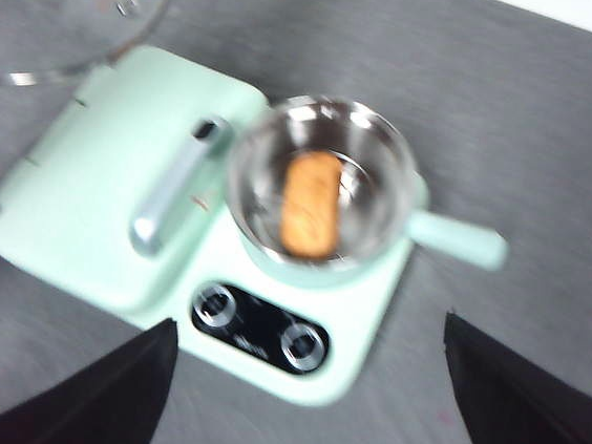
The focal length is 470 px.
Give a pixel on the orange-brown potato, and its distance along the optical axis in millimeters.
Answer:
(310, 205), 377 millimeters

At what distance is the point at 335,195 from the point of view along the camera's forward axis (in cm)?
38.4

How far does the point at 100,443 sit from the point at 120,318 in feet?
1.40

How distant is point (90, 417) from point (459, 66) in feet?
2.00

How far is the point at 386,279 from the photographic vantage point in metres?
0.44

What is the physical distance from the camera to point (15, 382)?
0.47 metres

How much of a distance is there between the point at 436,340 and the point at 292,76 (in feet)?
1.17

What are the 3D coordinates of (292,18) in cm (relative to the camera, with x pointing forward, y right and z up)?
(62.6, -0.5, 26.9)

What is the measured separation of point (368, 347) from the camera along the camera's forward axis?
18.59 inches

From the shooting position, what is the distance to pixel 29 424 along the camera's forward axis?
0.250 feet

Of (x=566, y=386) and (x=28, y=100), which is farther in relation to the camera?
(x=28, y=100)

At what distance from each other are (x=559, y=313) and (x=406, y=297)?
15.7cm

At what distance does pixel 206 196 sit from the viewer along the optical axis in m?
0.44

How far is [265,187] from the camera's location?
0.41 meters

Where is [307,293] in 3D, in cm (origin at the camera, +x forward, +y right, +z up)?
(43.6, 1.0, -6.6)

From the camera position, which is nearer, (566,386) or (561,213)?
(566,386)

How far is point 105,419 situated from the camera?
89 millimetres

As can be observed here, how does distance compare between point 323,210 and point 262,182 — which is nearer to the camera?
point 323,210
